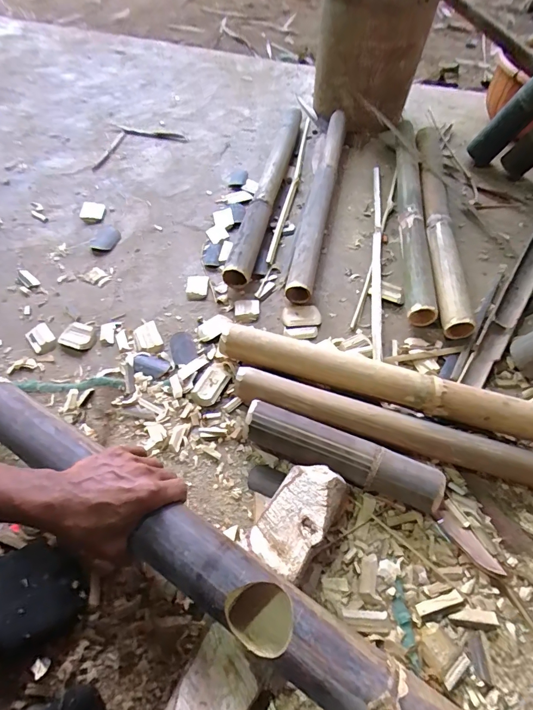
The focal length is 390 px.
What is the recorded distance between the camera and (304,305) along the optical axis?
695 millimetres

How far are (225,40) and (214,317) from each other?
5.496 ft

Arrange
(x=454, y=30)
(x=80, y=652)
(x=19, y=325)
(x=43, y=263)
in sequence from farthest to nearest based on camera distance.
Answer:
(x=454, y=30) → (x=43, y=263) → (x=19, y=325) → (x=80, y=652)

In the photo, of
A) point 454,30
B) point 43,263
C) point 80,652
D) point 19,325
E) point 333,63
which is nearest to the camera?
point 80,652

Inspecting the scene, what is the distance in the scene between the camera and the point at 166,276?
74.6 centimetres

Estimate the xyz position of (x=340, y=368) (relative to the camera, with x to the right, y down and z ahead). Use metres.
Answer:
(0.108, 0.020, 0.565)

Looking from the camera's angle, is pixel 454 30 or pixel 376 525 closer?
pixel 376 525

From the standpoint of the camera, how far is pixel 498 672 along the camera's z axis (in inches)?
16.82

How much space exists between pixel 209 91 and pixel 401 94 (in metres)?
0.55

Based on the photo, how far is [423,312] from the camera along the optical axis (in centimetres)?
66.2

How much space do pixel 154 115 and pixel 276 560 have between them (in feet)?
3.61

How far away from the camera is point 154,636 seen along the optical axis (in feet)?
1.43

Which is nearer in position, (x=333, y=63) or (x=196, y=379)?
(x=196, y=379)

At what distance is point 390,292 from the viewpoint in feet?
2.36

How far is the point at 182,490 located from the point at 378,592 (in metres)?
0.27

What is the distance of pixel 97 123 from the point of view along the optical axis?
3.396ft

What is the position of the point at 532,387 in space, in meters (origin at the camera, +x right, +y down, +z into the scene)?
(0.427, 0.052, 0.620)

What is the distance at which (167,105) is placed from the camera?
1111 mm

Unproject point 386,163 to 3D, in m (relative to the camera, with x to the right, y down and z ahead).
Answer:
(0.298, -0.473, 0.958)

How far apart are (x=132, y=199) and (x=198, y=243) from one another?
211mm

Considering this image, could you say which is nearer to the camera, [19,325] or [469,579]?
[469,579]

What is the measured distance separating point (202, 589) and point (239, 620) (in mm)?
48

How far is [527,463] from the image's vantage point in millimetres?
511
